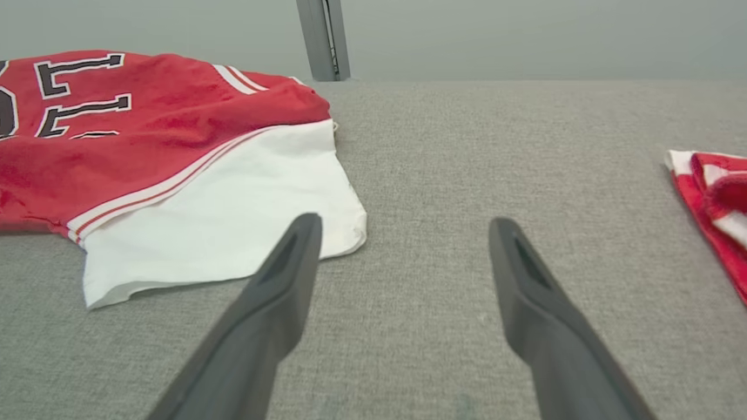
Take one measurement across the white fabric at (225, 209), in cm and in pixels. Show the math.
Physical size ≈ 13.5 cm
Opposite edges: (82, 241), (348, 182)
Apparent size = √((348 − 82)² + (241 − 182)²) = 272 px
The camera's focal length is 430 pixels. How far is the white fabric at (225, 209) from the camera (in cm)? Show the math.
Depth = focal length × physical size ÷ apparent size = 430 × 13.5 ÷ 272 = 21.3 cm
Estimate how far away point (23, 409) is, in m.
0.155
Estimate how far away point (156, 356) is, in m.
0.169
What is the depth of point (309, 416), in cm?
14.9
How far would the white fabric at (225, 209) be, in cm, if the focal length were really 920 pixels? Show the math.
Depth = focal length × physical size ÷ apparent size = 920 × 13.5 ÷ 272 = 45.7 cm
